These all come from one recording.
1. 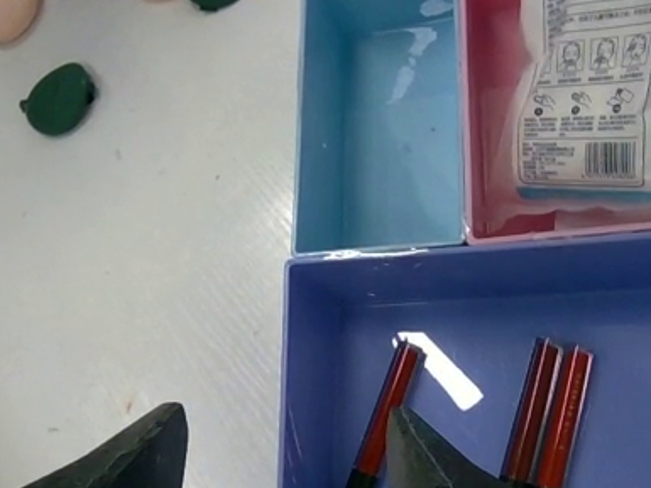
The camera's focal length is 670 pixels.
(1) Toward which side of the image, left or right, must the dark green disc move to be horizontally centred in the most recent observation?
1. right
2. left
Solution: 1
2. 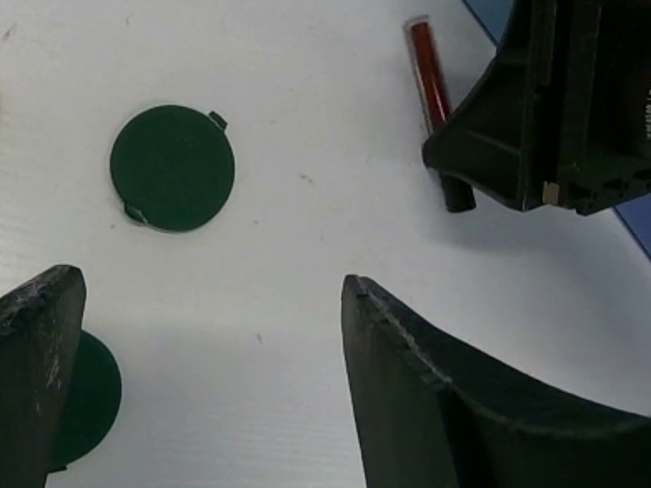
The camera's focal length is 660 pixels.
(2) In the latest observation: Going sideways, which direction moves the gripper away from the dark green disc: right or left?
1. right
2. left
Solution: 1
